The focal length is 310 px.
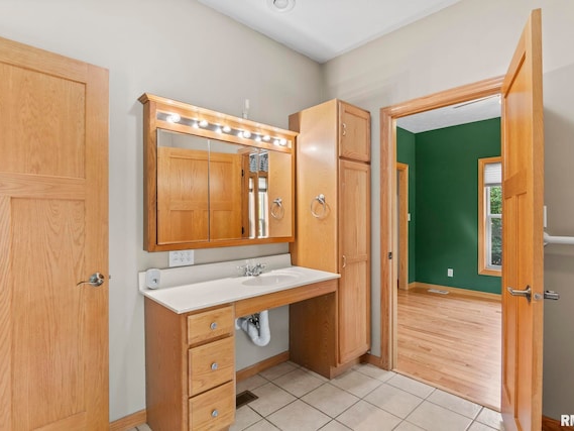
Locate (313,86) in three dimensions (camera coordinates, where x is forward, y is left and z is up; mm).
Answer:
(3007, -252, 1238)

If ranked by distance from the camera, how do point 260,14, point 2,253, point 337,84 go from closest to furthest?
point 2,253 < point 260,14 < point 337,84

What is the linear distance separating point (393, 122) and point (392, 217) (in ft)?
2.60

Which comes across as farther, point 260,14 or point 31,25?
point 260,14

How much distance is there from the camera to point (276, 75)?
2.69m

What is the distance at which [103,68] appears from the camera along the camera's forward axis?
5.63 ft

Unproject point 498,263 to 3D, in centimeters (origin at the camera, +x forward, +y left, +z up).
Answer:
(473, -319, -73)

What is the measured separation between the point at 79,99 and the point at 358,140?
1.91 m

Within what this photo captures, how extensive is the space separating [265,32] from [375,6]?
2.85 feet

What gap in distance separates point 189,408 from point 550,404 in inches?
78.8

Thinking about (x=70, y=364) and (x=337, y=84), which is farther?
(x=337, y=84)

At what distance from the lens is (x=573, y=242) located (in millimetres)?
1617

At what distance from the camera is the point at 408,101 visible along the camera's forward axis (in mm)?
2428

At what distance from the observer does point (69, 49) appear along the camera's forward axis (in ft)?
5.53

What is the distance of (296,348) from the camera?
2.71m

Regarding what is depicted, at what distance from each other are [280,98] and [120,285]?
6.29ft

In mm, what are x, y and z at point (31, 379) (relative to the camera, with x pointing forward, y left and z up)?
(1489, 1215, -778)

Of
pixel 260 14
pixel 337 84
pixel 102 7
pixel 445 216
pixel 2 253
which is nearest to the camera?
pixel 2 253

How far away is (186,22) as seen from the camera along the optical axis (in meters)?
2.14

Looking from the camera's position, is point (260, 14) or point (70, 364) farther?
point (260, 14)

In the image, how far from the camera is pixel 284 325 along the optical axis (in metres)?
2.75

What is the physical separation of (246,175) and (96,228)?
1095mm

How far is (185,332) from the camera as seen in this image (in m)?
1.57
